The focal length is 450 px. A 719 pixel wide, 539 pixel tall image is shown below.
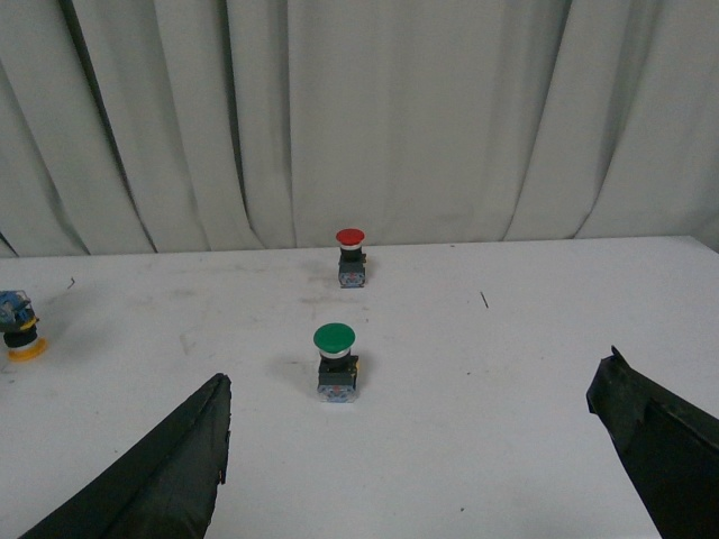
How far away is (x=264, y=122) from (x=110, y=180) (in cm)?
24.9

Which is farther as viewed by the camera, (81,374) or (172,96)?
(172,96)

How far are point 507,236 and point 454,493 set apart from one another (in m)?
0.458

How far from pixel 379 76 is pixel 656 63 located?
346mm

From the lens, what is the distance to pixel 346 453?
1.289ft

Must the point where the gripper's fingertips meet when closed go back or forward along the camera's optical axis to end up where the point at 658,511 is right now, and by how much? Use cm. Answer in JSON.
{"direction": "back", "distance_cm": 1.7}

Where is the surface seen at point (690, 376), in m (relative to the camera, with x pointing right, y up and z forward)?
(0.344, -0.106, 0.461)

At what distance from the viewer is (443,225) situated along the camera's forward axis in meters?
0.698

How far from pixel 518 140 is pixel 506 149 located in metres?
0.020

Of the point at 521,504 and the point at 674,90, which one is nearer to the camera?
the point at 521,504

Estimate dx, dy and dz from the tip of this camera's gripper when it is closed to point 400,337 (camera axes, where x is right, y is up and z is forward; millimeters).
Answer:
(39, -51, 425)

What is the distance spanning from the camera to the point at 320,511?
34.8 centimetres

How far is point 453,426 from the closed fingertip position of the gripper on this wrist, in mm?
345

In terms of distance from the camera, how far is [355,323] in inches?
21.71

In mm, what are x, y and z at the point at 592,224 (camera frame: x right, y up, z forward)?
(367, 81, 702)

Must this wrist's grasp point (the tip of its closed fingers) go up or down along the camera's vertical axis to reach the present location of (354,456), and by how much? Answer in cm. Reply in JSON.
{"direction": "down", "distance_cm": 13.6}

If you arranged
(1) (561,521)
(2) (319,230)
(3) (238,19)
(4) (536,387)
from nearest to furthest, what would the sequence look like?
(1) (561,521) → (4) (536,387) → (3) (238,19) → (2) (319,230)

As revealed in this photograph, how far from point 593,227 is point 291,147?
0.484 meters

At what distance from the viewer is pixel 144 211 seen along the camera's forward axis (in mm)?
675

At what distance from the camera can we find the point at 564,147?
2.027 feet

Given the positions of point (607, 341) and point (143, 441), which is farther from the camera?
point (607, 341)

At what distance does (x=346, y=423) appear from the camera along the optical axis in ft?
1.376

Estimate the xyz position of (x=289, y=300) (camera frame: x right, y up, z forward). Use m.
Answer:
(-0.095, -0.034, 0.599)

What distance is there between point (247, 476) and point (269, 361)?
144mm

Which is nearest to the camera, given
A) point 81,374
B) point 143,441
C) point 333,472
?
point 143,441

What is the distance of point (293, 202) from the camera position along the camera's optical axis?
2.186 ft

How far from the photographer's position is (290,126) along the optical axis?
0.593m
